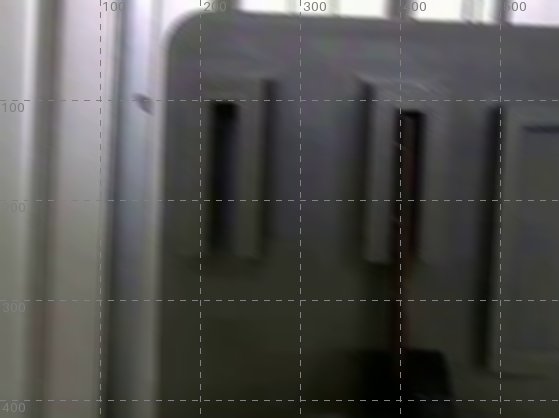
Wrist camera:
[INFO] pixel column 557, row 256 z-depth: 165 millimetres
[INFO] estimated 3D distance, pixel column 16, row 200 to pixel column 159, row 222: 34 millimetres
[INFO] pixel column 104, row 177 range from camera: 182 millimetres
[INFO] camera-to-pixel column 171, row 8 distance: 176 millimetres
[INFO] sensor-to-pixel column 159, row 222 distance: 177 millimetres
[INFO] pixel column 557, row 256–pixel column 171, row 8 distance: 101 millimetres
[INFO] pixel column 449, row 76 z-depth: 166 millimetres
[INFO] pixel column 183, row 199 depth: 168 millimetres
